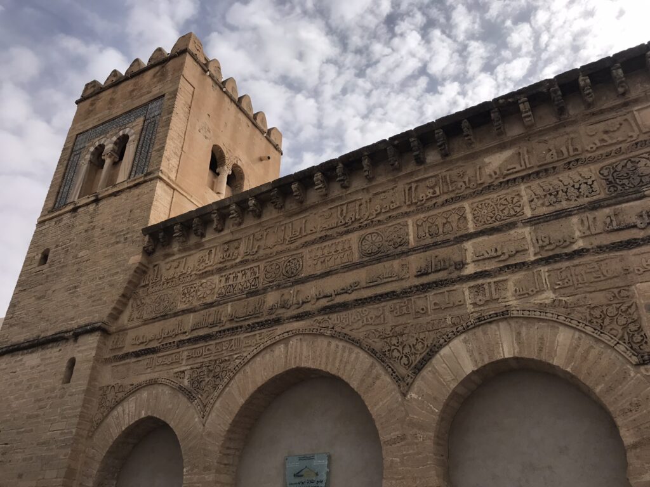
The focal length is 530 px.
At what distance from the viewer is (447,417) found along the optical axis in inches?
160

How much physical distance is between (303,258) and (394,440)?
2068mm

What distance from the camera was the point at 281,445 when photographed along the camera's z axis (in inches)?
195

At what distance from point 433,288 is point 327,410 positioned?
4.93 ft

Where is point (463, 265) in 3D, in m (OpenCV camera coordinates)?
(1.15, 0.18, 4.42)

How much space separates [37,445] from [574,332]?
5.63m

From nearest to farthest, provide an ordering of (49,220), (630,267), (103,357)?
(630,267)
(103,357)
(49,220)

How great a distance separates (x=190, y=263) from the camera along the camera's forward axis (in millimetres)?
6332

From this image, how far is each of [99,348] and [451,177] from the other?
4405mm

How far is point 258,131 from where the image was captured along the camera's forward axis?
10.1 meters

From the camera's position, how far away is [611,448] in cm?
358

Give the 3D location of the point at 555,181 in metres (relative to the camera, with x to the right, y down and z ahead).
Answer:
(1.88, -0.51, 4.36)

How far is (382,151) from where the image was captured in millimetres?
5344

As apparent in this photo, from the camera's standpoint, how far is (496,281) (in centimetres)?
418

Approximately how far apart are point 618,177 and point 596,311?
111cm

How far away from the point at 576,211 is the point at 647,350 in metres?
1.17

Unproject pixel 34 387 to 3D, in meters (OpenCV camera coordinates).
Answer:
(-3.47, 1.73, 6.37)

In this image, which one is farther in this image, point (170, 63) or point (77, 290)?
point (170, 63)

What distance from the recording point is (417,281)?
459 centimetres

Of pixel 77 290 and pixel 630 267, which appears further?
pixel 77 290

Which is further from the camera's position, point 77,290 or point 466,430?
point 77,290

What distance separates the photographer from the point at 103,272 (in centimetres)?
682

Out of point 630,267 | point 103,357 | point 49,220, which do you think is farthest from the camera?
point 49,220
